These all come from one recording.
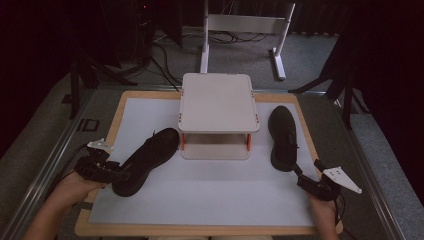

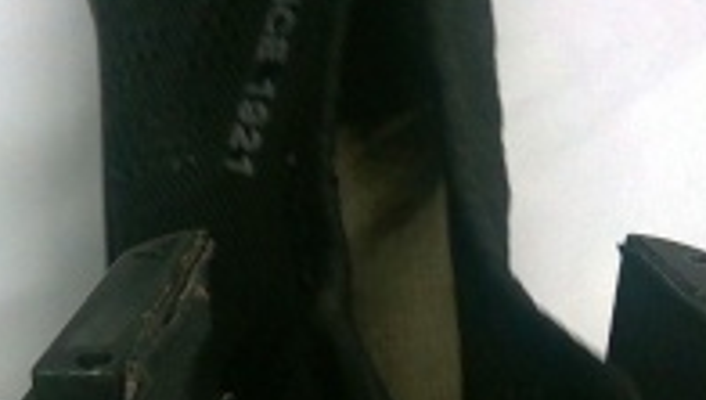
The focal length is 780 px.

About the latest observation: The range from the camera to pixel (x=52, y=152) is 18.8 cm.
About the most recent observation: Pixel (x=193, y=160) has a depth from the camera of 12.6 cm.
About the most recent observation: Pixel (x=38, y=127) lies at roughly 18.9 cm from the camera.
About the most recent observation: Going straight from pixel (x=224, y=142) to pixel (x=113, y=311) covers 4.4 cm.
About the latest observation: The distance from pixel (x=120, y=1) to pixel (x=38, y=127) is 6.3 cm.
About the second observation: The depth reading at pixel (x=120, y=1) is 13.9 cm.
